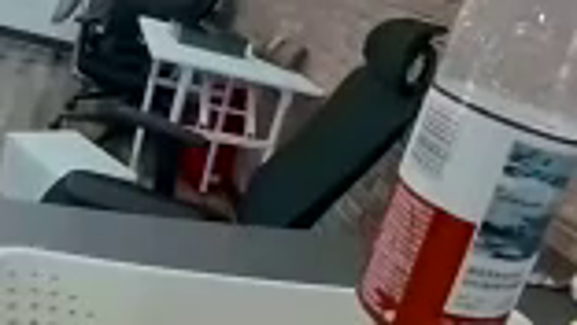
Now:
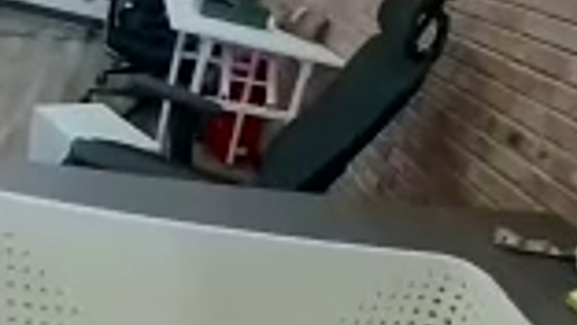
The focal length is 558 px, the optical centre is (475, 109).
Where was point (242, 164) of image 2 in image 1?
[217, 193]
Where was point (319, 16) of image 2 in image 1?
[297, 45]
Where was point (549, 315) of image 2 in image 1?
out of view
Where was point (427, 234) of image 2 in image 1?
hidden
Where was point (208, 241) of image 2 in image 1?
[270, 296]
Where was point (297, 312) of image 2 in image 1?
out of view
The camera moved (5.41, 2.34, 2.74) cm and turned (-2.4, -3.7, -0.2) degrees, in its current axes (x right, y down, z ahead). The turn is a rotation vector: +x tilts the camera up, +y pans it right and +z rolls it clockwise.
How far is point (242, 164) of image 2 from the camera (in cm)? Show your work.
Same point in image 1: (217, 193)
Lens distortion: too large to triangulate
Depth ~ 258.8 cm
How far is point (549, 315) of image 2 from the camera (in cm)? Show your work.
Same point in image 1: out of view, so can't triangulate
Depth ~ 66.1 cm
